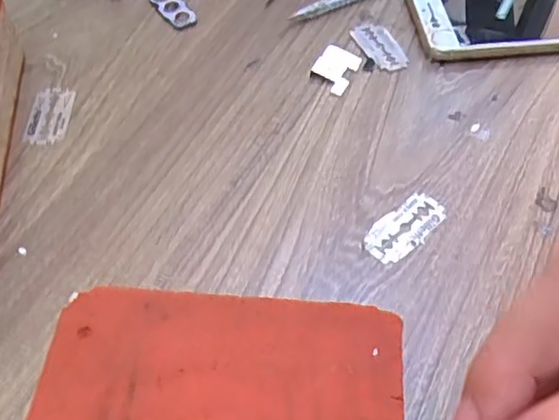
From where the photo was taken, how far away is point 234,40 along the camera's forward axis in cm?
35.2

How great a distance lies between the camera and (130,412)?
180mm

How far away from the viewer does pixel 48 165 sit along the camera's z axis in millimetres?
296

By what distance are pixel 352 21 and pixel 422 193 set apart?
135 millimetres

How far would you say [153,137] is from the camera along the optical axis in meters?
0.306

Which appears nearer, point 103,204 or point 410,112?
point 103,204

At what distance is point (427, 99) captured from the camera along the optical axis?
317mm

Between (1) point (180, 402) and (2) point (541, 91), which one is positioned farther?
(2) point (541, 91)

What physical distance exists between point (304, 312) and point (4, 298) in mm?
136

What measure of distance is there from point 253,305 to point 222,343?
1.7 cm

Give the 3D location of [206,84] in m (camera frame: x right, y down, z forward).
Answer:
(-0.041, -0.069, 0.327)

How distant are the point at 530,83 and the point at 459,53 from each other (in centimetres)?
4.2

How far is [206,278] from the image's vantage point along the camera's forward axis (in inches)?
10.08

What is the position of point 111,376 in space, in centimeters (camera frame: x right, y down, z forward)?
(-5.3, 5.2, 18.5)

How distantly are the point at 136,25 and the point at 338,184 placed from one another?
17.6cm

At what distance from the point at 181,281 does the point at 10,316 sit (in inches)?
2.81

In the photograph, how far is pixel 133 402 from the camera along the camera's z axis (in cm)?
18.1

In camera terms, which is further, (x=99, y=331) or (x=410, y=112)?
(x=410, y=112)

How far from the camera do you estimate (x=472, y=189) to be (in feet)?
0.919

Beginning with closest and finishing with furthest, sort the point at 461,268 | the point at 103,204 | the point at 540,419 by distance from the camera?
the point at 540,419 → the point at 461,268 → the point at 103,204

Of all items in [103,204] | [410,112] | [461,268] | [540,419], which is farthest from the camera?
[410,112]

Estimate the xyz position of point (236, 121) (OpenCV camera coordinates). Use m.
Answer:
(-0.023, -0.047, 0.312)

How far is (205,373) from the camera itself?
18.6 cm
